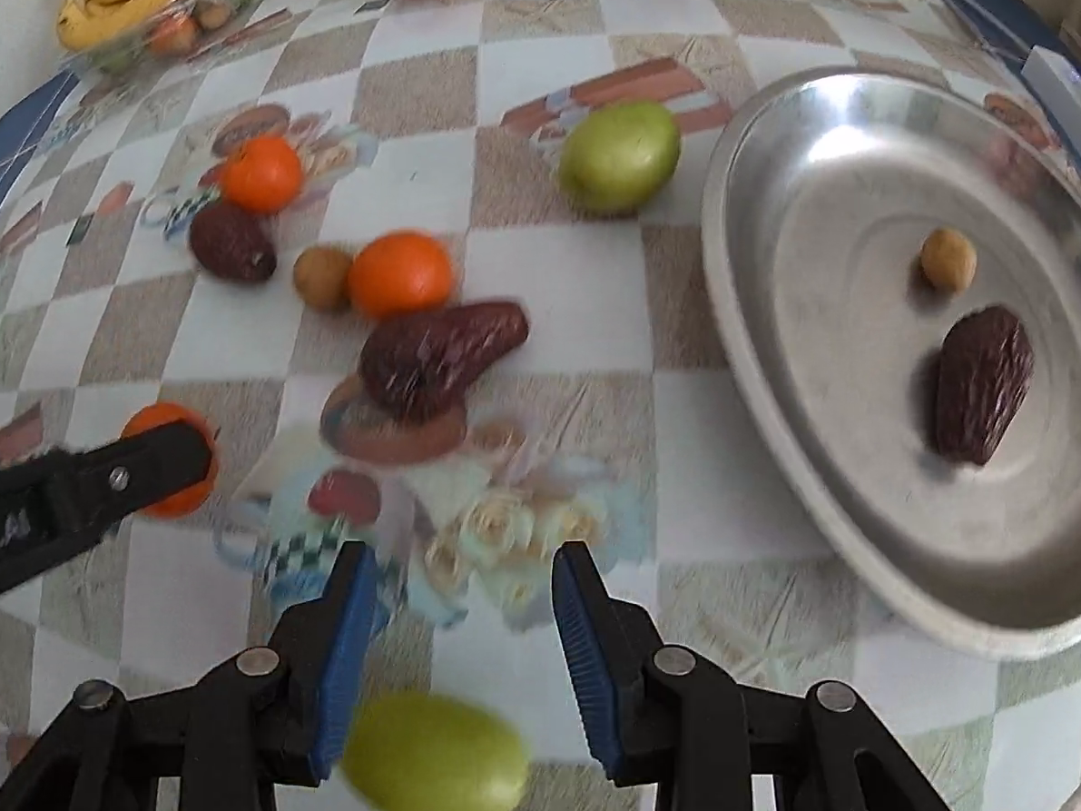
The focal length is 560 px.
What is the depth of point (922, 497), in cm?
13.4
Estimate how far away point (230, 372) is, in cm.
21.0
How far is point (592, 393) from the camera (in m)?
0.174
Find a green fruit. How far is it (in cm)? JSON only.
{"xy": [621, 153], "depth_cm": 16.7}
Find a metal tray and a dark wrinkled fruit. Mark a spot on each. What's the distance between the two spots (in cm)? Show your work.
Metal tray: at (832, 177), depth ≈ 17.5 cm
Dark wrinkled fruit: at (418, 366), depth ≈ 16.1 cm
Gap in the image plane ≈ 18.4 cm
Depth gap = 17.5 − 16.1 = 1.4 cm
Distance = √(gap in the image plane² + depth gap²) = √(18.4² + 1.4²) = 18.5 cm
